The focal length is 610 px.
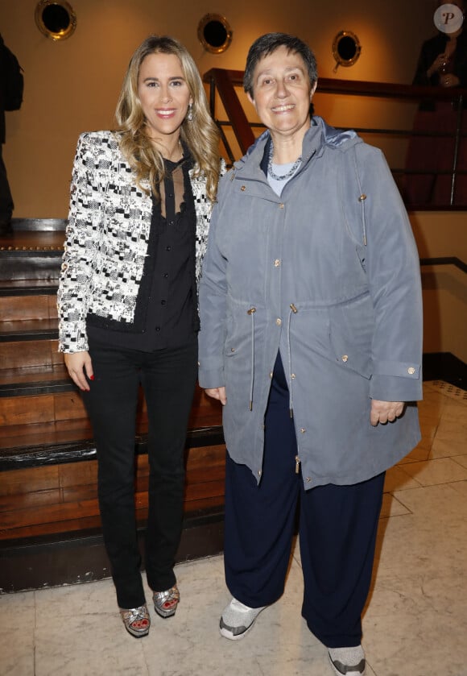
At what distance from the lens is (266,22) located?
688cm

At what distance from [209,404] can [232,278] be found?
1.60 m

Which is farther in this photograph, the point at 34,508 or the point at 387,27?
the point at 387,27

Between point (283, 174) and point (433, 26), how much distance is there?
23.6 feet

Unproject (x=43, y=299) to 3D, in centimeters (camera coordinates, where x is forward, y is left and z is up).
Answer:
(351, 108, 22)

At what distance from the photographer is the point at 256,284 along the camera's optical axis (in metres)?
1.75

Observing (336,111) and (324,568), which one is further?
(336,111)

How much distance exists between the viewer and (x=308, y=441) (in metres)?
1.73

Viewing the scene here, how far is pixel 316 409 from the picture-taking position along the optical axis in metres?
1.70

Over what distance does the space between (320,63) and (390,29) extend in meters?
1.10

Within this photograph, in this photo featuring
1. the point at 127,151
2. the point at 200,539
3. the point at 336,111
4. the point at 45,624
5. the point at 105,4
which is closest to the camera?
the point at 127,151

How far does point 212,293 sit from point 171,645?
3.88ft

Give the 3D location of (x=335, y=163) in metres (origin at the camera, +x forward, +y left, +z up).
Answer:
(1.63, -0.27, 0.46)

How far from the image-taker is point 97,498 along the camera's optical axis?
2705mm

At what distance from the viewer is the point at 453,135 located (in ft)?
15.8

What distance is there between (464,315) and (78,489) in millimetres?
3706

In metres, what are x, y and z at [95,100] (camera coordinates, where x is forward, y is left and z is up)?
(6.38, 1.43, 2.46)

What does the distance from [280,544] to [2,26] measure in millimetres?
5892

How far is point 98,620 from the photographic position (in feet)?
7.11

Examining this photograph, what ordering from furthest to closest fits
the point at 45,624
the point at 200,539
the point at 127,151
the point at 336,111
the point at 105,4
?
the point at 336,111 → the point at 105,4 → the point at 200,539 → the point at 45,624 → the point at 127,151

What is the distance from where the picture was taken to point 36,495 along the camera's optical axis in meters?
2.67

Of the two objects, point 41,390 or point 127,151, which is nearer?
point 127,151

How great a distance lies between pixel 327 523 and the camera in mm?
1846
